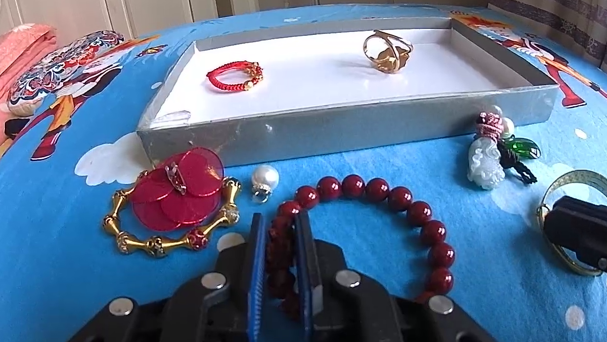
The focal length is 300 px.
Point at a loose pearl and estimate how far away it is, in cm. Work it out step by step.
Location: (265, 180)
Endpoints: (253, 196), (272, 167)
Span in the image = √((272 − 253)² + (196 − 167)²) = 35 px
True span ≈ 1.8 cm
Distance = focal length × true span / span in the image = 300 × 1.8 / 35 = 15.4 cm
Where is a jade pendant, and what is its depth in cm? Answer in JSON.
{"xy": [484, 164], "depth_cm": 13.1}
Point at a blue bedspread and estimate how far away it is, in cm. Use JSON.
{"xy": [36, 243], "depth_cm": 13.4}
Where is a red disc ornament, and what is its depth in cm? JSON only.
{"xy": [179, 192], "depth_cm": 13.2}
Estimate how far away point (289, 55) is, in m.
0.284
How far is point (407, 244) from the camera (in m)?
0.117
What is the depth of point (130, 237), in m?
0.129
